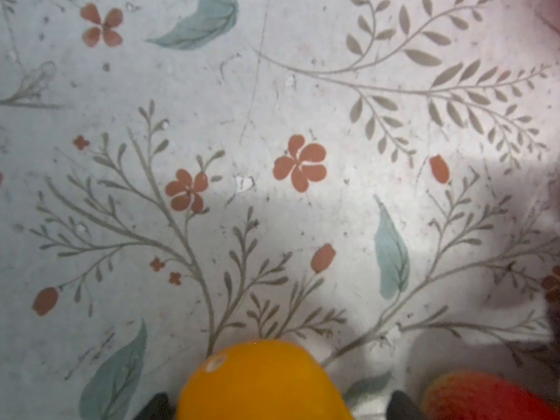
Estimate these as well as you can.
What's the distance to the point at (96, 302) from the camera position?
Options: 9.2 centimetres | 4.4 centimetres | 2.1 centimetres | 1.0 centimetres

9.2 centimetres

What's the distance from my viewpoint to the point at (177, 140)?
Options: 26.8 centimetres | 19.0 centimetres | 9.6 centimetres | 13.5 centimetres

9.6 centimetres

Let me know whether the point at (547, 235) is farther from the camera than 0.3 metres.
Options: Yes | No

No

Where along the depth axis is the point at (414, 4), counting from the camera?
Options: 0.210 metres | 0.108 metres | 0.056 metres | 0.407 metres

0.108 metres

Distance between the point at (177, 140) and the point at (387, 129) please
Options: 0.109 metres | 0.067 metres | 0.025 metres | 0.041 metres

0.067 metres

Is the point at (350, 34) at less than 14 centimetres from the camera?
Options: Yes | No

Yes

